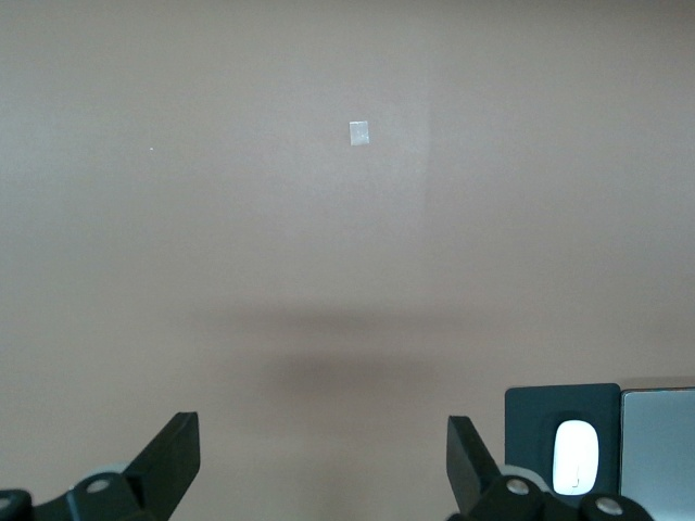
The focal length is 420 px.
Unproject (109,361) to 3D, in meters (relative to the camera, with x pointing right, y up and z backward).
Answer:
(-0.345, -0.138, -0.596)

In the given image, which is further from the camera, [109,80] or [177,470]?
[109,80]

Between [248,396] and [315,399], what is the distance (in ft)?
0.32

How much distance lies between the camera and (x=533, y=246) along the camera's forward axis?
1.858 feet

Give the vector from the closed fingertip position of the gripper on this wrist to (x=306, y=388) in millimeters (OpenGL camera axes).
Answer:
(-52, -111, -430)

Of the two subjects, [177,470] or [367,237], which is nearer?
[177,470]

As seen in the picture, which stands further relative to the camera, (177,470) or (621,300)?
(621,300)

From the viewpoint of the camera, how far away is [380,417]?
59.7 centimetres

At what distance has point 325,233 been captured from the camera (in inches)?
22.46

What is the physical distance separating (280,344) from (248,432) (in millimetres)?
140

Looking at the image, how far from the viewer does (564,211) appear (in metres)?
0.56

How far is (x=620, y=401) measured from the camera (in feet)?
1.91

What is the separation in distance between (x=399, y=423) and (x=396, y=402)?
33mm

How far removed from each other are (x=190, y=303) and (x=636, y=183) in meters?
0.62

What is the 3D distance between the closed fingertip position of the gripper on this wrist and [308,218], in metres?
0.43

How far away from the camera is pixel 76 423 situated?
0.61 m

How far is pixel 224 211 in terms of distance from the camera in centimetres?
56.9

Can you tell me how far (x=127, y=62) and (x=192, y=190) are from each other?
0.18 metres

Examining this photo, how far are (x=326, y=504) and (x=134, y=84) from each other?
64.4 cm

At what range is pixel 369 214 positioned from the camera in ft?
1.86

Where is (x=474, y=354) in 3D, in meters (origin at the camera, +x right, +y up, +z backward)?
(0.171, -0.124, -0.585)

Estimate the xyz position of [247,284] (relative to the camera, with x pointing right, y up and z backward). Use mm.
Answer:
(-143, -27, -580)

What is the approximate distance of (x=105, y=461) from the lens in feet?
2.01

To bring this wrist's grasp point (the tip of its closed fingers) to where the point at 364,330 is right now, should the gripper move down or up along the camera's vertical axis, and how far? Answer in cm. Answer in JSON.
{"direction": "down", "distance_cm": 2.8}

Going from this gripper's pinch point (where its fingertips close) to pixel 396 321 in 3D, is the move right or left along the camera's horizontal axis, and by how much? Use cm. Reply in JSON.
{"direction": "right", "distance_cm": 7.4}
